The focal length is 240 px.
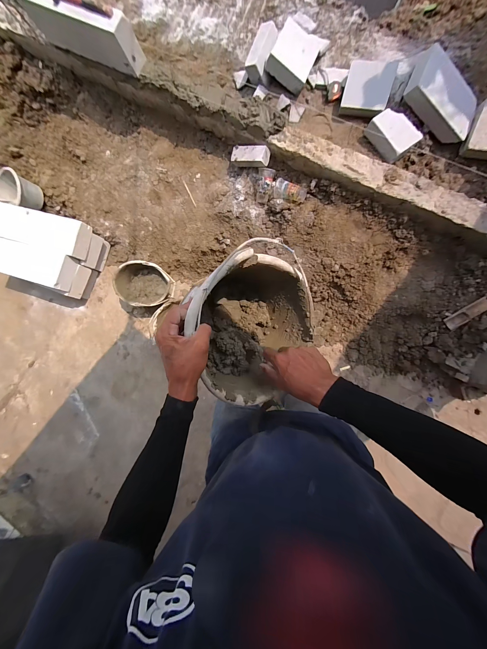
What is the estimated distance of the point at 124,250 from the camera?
4.701ft

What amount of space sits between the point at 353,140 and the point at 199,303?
44.61 inches

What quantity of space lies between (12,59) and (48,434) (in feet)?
6.37

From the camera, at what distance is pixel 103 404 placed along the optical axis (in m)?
1.34

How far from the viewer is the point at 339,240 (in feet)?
3.78

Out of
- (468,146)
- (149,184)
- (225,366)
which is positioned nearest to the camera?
(225,366)

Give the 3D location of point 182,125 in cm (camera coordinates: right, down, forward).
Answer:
(-30.6, -99.5, 121.1)

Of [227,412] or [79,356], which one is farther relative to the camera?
[79,356]

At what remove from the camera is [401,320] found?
4.012 feet

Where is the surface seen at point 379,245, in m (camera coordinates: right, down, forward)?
(0.636, -0.370, 1.135)

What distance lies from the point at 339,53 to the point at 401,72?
0.27 m

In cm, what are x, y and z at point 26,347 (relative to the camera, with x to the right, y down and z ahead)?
(-125.8, 13.4, 140.0)

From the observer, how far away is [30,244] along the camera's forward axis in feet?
4.02

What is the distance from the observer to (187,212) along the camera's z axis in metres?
1.30

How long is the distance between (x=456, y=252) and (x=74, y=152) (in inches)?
78.45

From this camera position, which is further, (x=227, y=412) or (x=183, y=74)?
(x=183, y=74)

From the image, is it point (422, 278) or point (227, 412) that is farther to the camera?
point (422, 278)

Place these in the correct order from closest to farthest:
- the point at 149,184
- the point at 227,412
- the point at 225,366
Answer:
1. the point at 225,366
2. the point at 227,412
3. the point at 149,184

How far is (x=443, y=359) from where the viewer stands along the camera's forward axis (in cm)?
118.2

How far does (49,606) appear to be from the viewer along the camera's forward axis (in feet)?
0.74

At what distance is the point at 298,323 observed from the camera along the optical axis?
548mm

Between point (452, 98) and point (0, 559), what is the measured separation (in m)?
2.61

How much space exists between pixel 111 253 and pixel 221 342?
129.0 centimetres
